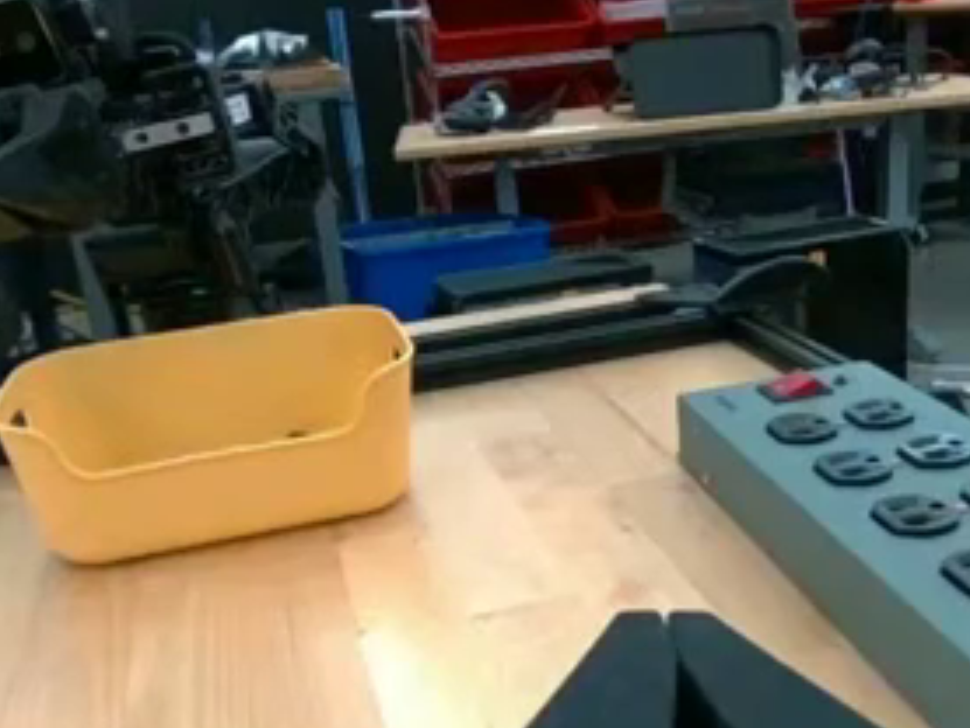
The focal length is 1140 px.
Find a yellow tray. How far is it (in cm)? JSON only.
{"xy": [211, 421], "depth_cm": 63.1}
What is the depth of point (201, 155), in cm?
55.3
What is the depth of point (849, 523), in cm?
43.3
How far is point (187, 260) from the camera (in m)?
0.667
